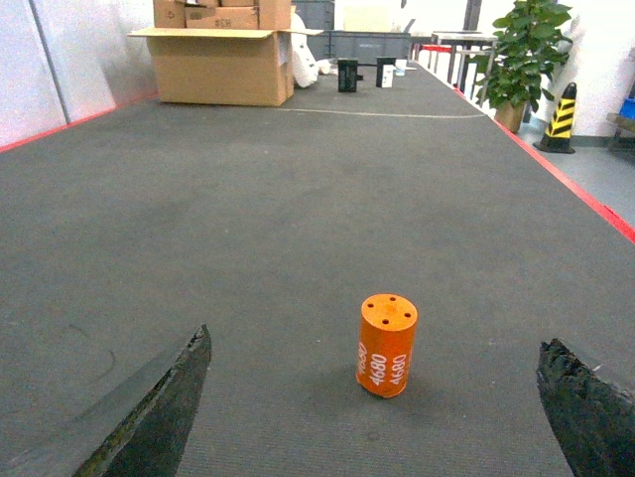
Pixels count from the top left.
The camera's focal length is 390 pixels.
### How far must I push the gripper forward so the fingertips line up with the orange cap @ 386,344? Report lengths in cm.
15.2 cm

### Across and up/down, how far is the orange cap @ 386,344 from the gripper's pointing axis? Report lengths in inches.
right by 1.5 in, then down by 5.9 in

